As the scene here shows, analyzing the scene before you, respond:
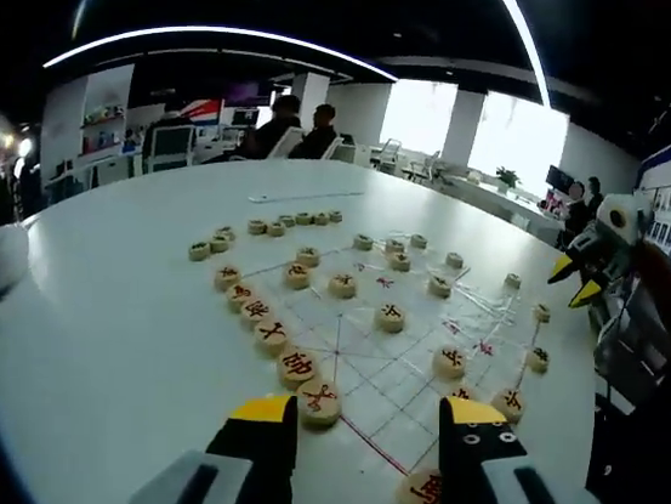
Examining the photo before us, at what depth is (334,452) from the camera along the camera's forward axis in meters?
0.10

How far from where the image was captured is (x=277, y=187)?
1.905 ft

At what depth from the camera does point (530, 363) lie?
16.5cm

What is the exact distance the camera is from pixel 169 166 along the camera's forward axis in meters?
2.09

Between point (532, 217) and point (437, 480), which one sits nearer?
point (437, 480)

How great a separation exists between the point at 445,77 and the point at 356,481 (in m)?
5.47

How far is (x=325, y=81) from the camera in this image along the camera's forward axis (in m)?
5.37

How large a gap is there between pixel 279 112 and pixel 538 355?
2.07 m

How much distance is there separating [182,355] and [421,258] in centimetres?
30.3

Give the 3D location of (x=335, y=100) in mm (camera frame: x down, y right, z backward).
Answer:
(-3939, -96, -5780)

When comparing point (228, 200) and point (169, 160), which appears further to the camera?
point (169, 160)

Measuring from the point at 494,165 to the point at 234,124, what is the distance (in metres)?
4.12

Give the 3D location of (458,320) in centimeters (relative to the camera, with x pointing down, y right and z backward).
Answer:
(6.4, 11.9, -22.1)

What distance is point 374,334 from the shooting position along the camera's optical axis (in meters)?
0.19

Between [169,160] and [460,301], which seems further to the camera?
[169,160]

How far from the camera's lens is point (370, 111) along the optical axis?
205.68 inches

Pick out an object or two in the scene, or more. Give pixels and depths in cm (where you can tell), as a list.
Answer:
- wide white table (113,322)
- chessboard (373,369): 16.0 cm

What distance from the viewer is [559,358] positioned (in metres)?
0.17
